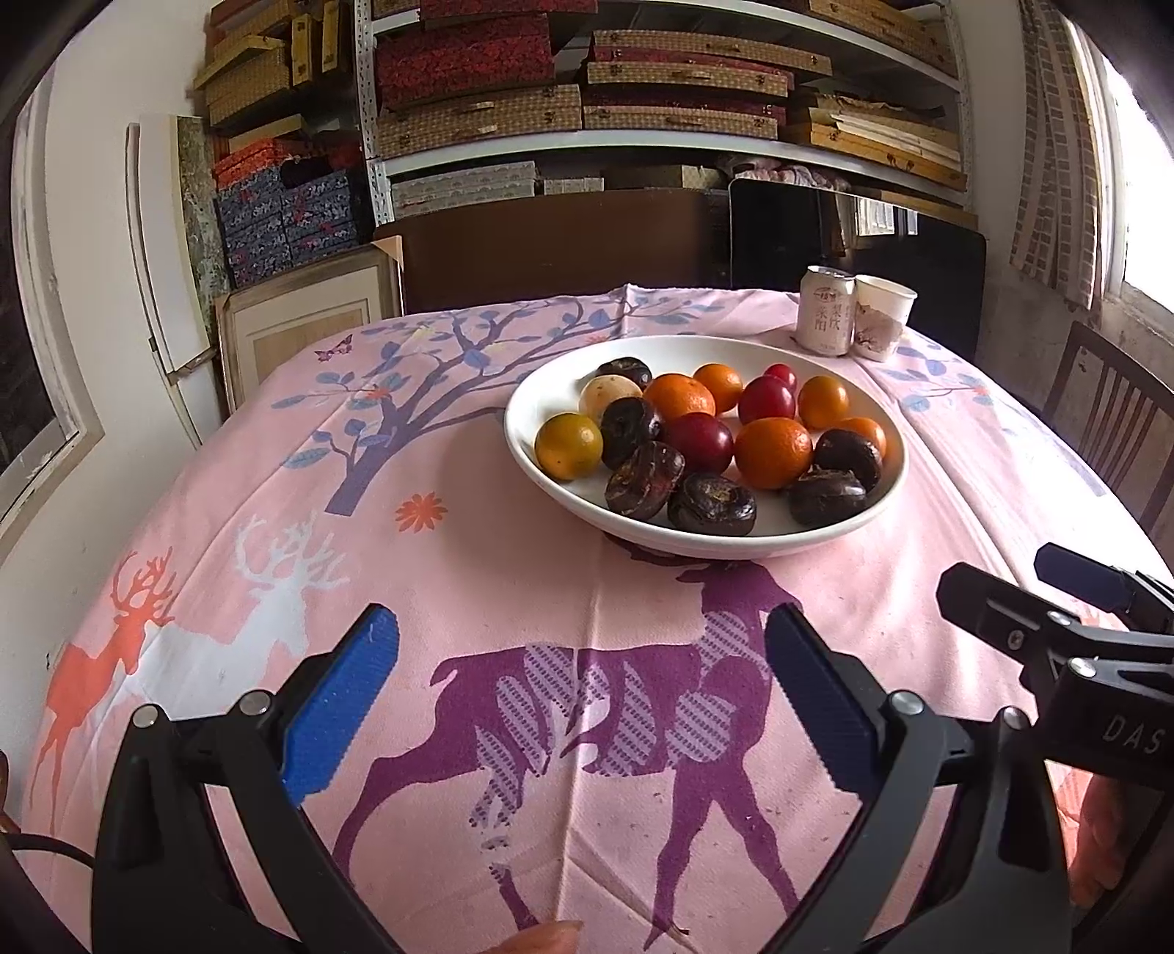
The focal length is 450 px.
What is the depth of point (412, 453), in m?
0.305
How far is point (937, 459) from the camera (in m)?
0.264
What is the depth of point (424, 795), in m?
0.129
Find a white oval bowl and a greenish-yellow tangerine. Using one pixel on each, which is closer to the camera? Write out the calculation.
White oval bowl: pixel (843, 525), depth ≈ 17.2 cm
Greenish-yellow tangerine: pixel (569, 446), depth ≈ 23.5 cm
Depths: 17.2 < 23.5
Answer: white oval bowl
